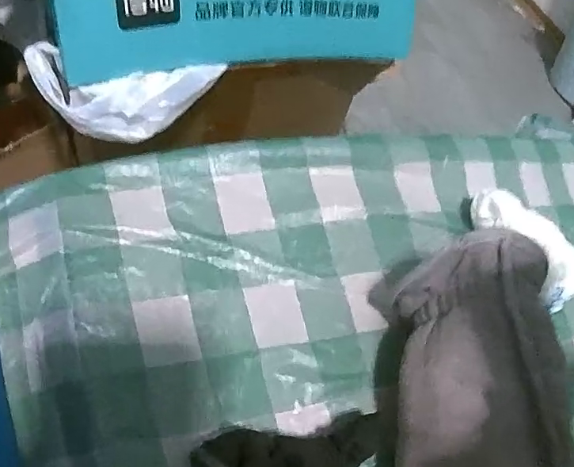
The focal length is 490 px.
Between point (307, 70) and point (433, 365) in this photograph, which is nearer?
point (433, 365)

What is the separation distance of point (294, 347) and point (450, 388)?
0.084m

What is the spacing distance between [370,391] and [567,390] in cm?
10.7

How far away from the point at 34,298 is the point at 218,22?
28.5 cm

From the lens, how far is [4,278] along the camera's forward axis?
22.2 cm

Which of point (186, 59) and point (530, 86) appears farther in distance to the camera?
point (530, 86)

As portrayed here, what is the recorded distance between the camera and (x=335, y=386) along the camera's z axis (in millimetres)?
244

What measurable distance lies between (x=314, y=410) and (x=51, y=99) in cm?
32.7

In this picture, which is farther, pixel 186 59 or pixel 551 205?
pixel 186 59

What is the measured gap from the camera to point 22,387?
19.7cm

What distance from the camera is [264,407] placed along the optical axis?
0.226m

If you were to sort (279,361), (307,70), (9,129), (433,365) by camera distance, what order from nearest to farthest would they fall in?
1. (433,365)
2. (279,361)
3. (307,70)
4. (9,129)

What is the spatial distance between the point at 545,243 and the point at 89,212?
277 mm

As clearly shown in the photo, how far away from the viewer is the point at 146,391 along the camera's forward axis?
20.9cm

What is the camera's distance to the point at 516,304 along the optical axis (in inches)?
8.47

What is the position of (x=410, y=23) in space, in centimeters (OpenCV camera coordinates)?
(13.6, -22.5, 47.0)

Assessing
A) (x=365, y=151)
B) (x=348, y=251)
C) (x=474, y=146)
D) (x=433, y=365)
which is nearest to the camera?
(x=433, y=365)

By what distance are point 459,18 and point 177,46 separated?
1146 mm

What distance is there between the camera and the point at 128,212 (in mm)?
253

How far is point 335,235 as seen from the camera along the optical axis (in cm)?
28.6

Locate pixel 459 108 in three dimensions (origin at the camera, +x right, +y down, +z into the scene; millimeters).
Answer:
(379, -285, 993)

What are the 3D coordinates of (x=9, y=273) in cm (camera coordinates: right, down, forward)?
(-14.3, 1.5, 22.4)

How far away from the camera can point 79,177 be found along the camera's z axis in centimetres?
25.4
